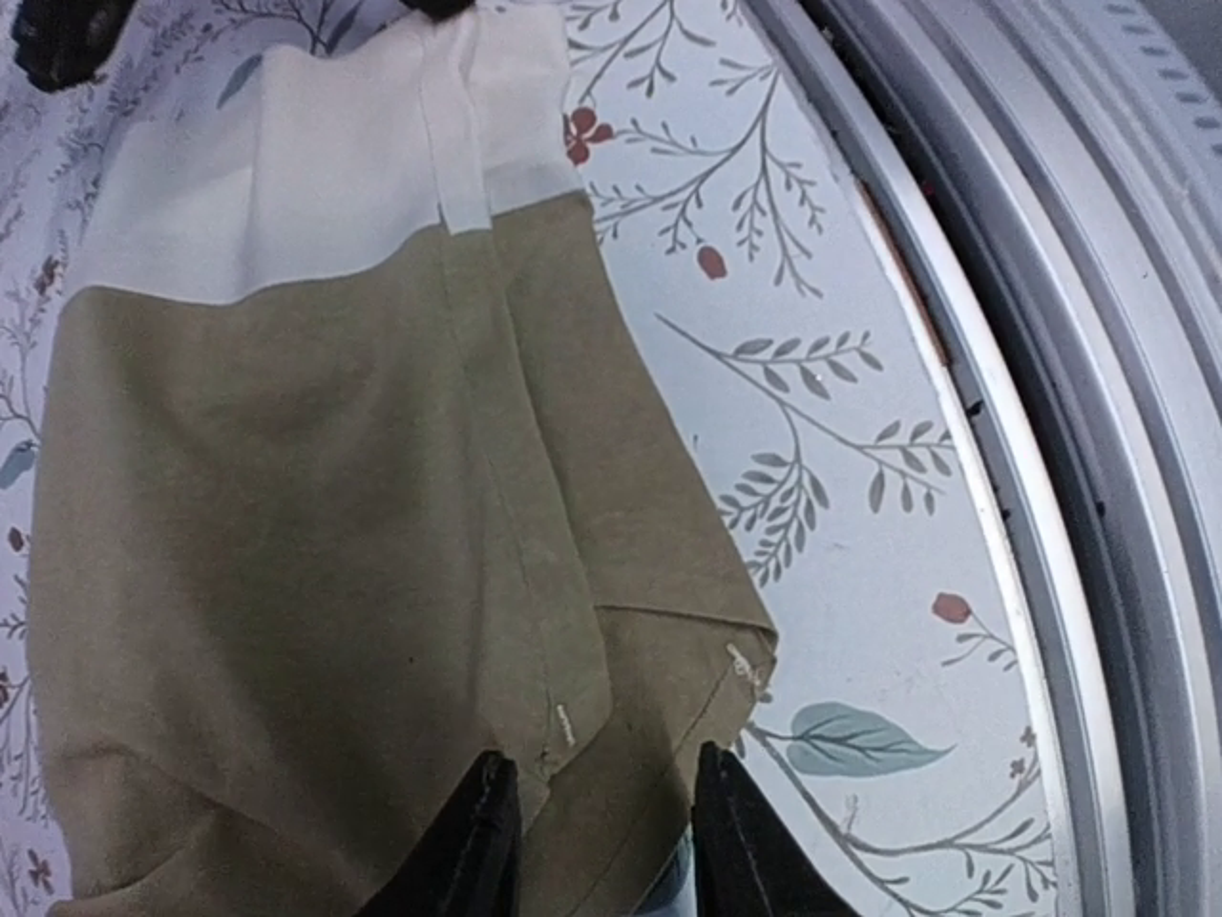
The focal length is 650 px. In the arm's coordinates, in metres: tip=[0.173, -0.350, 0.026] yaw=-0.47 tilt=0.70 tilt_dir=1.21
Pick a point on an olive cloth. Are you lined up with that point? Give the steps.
Olive cloth: at (375, 516)
Going straight down, the gripper lands at: (617, 754)
Offset right in the image ≈ -0.048 m
Offset up in the image ≈ 0.045 m
Image right, in the arm's axes = (cos(yaw), sin(yaw)) = (cos(-0.47), sin(-0.47)) = (0.892, -0.453)
Image up, in the arm's axes = (-sin(yaw), cos(yaw)) = (0.453, 0.892)
Move = offset right * image right + offset up * image up = -0.048 * (0.892, -0.453) + 0.045 * (0.453, 0.892) = (-0.022, 0.062) m
Target = tip + move = (0.173, -0.350) + (-0.022, 0.062) = (0.151, -0.288) m
Length of the move = sqrt((-0.022)^2 + 0.062^2) = 0.066 m
Lined up (within 0.02 m)? 0.066 >= 0.02, so no
